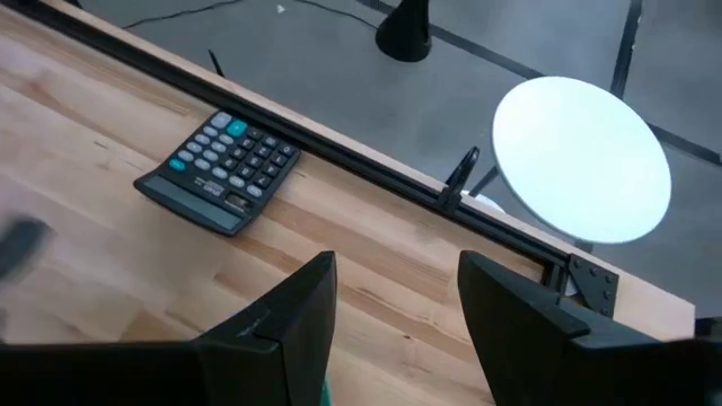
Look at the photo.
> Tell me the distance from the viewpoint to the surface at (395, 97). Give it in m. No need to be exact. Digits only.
1.54
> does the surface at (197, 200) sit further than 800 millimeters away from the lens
no
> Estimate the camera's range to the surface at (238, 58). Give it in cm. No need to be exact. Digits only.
152
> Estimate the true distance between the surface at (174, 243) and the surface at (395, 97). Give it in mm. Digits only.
1297
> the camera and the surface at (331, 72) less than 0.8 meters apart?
no
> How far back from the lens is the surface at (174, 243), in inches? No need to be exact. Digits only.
15
